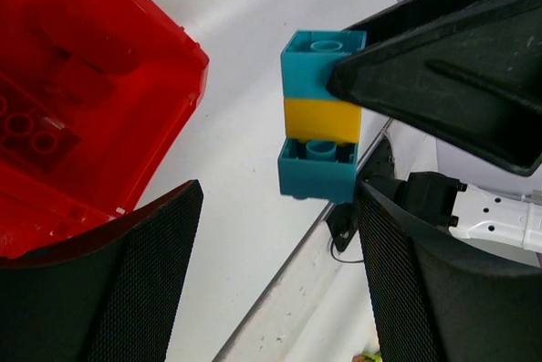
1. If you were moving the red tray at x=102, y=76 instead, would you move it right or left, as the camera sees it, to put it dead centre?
right
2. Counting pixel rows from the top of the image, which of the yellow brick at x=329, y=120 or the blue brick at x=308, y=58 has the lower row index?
the blue brick
